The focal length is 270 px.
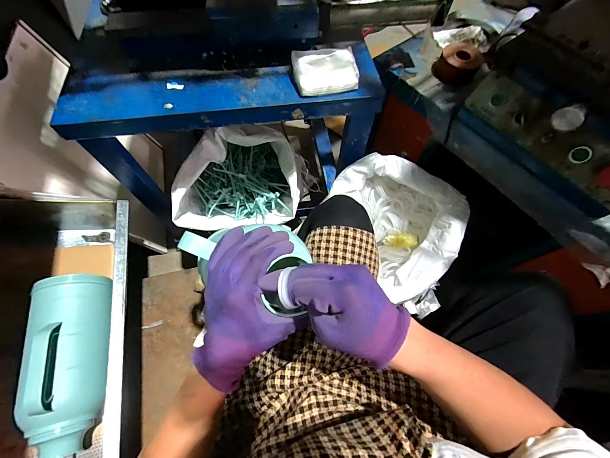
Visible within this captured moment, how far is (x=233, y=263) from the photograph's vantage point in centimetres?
30.1

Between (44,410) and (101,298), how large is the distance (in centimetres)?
23.1

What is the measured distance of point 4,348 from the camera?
64.7cm

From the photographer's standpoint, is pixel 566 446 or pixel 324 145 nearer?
pixel 566 446

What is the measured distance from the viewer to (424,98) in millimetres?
663

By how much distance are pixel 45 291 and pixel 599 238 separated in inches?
45.84

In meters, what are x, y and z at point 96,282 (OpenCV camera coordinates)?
(-0.515, 0.132, 0.666)

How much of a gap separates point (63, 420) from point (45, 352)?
5.92 inches

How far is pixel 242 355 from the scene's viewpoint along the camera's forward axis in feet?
0.944

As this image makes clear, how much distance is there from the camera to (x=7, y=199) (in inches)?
25.06

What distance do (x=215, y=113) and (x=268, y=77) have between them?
0.449 ft

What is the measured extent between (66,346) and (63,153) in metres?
0.558

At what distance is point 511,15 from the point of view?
763mm

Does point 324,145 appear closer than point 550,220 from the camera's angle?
No

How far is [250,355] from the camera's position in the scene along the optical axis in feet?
0.960

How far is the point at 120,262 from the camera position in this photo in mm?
674

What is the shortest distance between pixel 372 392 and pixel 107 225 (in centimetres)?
87.8

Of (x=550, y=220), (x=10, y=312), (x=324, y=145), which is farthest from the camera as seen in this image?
(x=324, y=145)

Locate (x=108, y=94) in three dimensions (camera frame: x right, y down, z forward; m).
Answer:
(-0.389, -0.265, 0.536)

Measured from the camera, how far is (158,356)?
0.834 m

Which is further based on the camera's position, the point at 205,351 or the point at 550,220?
the point at 550,220

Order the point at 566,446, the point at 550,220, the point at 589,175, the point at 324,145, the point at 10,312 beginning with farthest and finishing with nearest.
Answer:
1. the point at 324,145
2. the point at 10,312
3. the point at 550,220
4. the point at 589,175
5. the point at 566,446

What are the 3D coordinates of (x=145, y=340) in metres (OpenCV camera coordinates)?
(-0.494, 0.343, 0.836)
